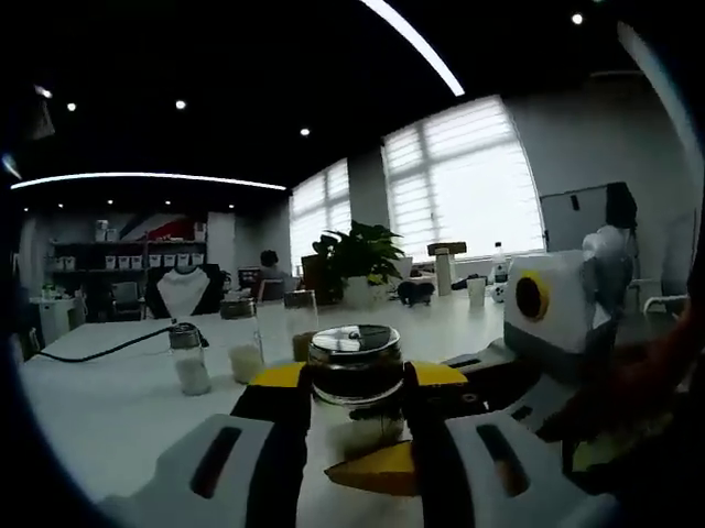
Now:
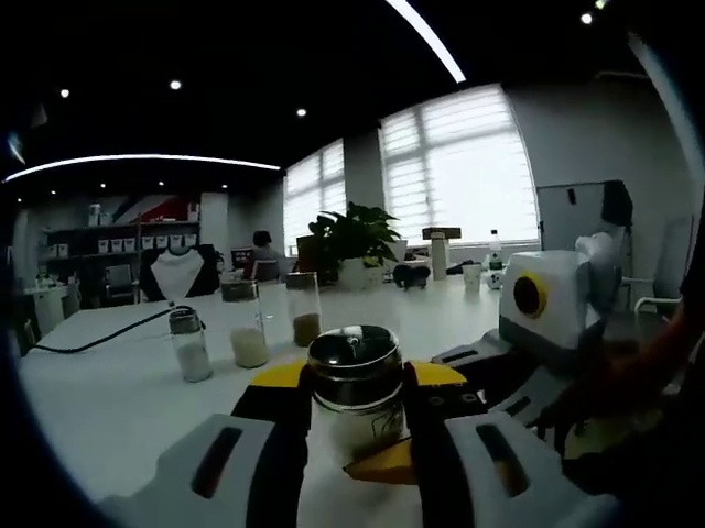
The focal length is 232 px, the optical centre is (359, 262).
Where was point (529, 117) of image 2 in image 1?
[529, 125]
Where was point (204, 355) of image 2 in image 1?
[203, 370]
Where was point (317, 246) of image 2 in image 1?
[321, 265]
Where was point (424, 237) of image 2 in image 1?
[430, 253]
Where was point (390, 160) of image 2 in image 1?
[394, 177]
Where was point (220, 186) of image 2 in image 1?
[227, 206]
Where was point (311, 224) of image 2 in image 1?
[314, 244]
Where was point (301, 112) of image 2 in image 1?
[304, 132]
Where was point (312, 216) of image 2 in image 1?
[316, 235]
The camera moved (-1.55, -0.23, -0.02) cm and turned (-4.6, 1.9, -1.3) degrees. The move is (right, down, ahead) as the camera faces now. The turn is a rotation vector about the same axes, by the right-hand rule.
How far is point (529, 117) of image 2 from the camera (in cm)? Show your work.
In image 1: (529, 125)
Lens distortion: too large to triangulate
Depth ≈ 146.8 cm
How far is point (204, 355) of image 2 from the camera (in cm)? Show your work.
In image 1: (203, 370)
Lens distortion: too large to triangulate
Depth ≈ 23.0 cm
